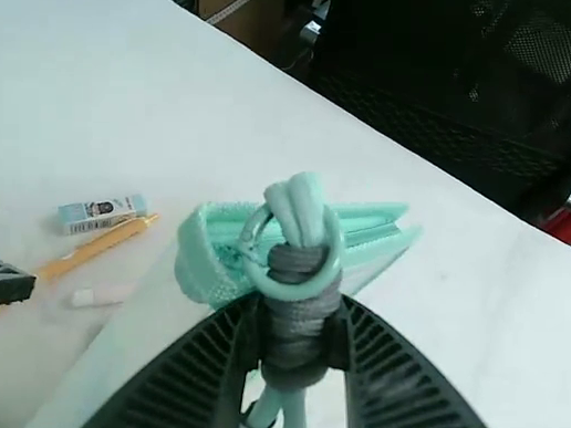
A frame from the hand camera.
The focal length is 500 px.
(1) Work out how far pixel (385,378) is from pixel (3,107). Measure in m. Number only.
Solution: 0.420
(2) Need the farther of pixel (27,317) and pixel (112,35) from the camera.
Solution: pixel (112,35)
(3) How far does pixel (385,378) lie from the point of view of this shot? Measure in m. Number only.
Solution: 0.096
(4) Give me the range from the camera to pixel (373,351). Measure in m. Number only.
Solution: 0.108
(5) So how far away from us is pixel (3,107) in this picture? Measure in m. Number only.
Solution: 0.417
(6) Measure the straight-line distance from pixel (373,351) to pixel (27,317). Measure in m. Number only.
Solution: 0.301
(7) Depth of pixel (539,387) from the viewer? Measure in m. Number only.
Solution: 0.408
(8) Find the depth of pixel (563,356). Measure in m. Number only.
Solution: 0.433
